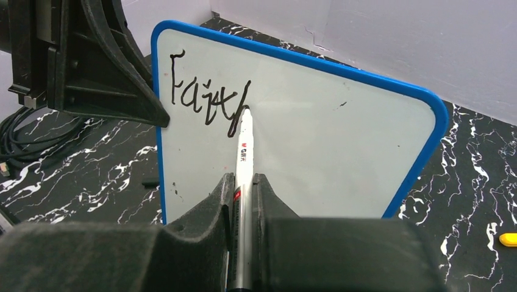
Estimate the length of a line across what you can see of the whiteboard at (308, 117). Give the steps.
Actual size ≈ 20.6 cm
Edges: (171, 121), (446, 114)
Apparent size = √((446 - 171)² + (121 - 114)²) = 275 px
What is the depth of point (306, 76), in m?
0.168
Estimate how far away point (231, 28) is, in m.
0.794
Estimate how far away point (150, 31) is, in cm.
71.9
